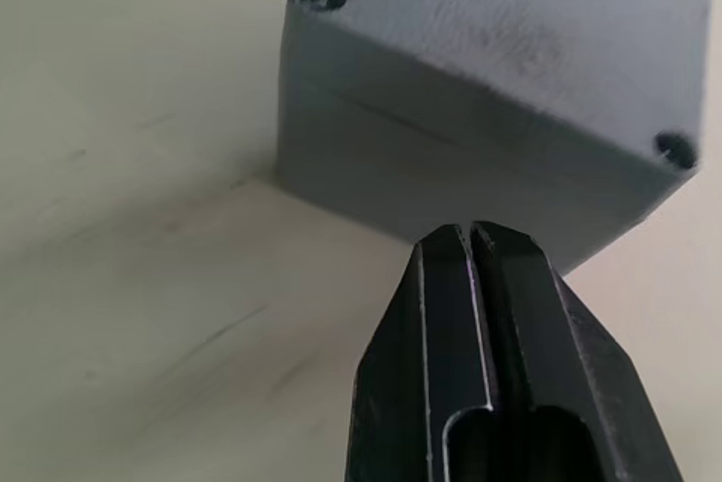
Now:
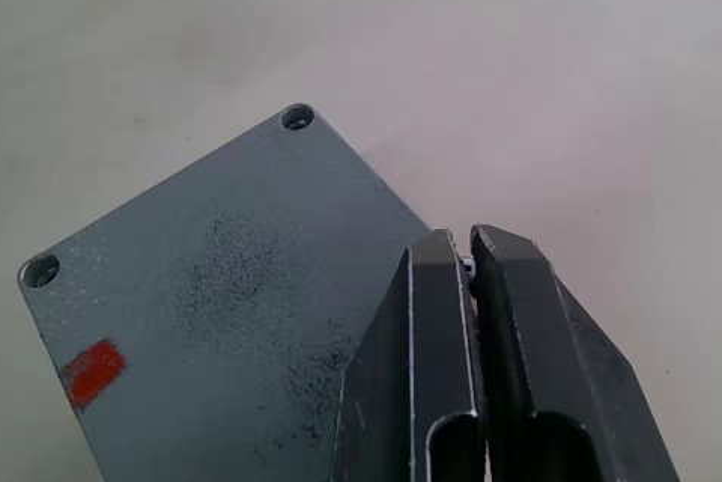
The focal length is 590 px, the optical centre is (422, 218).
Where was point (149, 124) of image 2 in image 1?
out of view
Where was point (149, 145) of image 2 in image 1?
out of view
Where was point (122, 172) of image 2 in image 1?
out of view
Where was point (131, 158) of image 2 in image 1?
out of view
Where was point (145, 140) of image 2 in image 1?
out of view
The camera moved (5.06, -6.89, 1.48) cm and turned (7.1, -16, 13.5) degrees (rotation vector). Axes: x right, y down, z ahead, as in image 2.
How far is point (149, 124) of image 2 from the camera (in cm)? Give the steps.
Match in image 1: out of view, so can't triangulate
Depth: about 21.3 cm
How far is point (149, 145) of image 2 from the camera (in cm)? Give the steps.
Match in image 1: out of view, so can't triangulate
Depth: about 20.7 cm
